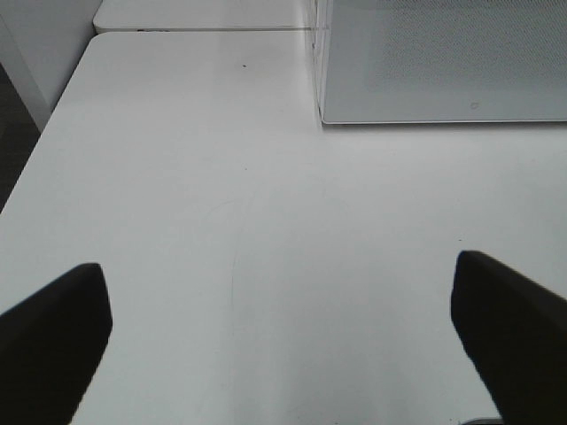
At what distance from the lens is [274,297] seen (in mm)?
398

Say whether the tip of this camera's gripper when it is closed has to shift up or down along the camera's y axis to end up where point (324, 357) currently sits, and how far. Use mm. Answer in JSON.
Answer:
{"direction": "down", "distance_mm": 104}

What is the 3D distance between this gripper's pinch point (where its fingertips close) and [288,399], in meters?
0.256

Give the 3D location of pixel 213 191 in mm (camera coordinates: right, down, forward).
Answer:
(-76, -2, 483)

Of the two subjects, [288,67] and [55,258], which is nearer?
[55,258]

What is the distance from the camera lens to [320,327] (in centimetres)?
38.0

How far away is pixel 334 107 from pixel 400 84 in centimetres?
7.8

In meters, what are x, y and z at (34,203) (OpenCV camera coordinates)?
(-0.265, 0.011, 0.475)

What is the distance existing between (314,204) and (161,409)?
0.239m

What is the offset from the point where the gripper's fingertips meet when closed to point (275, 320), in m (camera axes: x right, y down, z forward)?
(-0.006, 0.080, 0.264)

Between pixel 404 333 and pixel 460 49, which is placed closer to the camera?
pixel 404 333

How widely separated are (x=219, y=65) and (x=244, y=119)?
13.1 centimetres

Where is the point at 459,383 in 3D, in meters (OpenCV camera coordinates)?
(0.140, 0.151, 0.349)

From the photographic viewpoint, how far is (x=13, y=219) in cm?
46.0

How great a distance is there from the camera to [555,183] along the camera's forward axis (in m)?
0.484

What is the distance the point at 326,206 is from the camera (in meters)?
0.467

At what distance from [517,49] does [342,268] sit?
29.6 centimetres

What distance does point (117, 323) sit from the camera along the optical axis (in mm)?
384

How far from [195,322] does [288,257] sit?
0.105 m

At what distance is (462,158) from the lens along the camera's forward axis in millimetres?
511

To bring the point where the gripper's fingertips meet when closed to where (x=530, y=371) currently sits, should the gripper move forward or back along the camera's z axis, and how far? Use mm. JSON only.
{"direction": "back", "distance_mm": 31}

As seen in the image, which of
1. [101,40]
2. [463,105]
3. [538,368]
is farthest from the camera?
[101,40]

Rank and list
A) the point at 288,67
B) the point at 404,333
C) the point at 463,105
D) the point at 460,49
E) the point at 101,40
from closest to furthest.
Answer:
1. the point at 404,333
2. the point at 460,49
3. the point at 463,105
4. the point at 288,67
5. the point at 101,40

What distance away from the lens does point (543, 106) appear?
52.0 cm

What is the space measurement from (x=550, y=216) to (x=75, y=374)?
47.9 cm

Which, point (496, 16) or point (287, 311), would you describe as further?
point (496, 16)

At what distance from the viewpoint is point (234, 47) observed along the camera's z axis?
0.673 m
